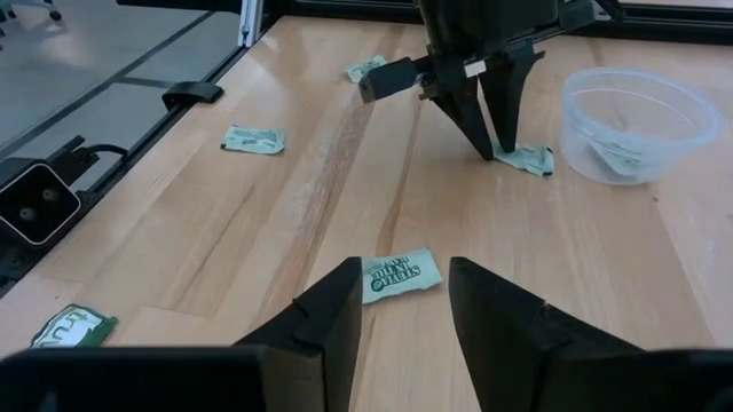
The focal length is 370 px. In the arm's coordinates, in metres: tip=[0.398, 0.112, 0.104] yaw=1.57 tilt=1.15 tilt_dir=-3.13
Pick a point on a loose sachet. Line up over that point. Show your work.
Loose sachet: pixel (400, 275)
Going straight down, the gripper lands at: (398, 399)
Offset right in the picture ≈ 0.005 m
Offset up in the picture ≈ 0.071 m
Picture right, in the arm's axes = (cos(yaw), sin(yaw)) = (cos(1.57), sin(1.57)) = (0.001, 1.000)
Picture up, in the arm's axes = (-sin(yaw), cos(yaw)) = (-1.000, 0.001)
Move = offset right × picture right + offset up × picture up = 0.005 × (0.001, 1.000) + 0.071 × (-1.000, 0.001) = (-0.071, 0.005) m
Target = tip + move = (0.398, 0.112) + (-0.071, 0.005) = (0.327, 0.117) m
Length of the move = √((-0.071)² + 0.005²) = 0.071 m
Lined up to begin with (within 0.02 m)? 0.071 ≥ 0.02, so no
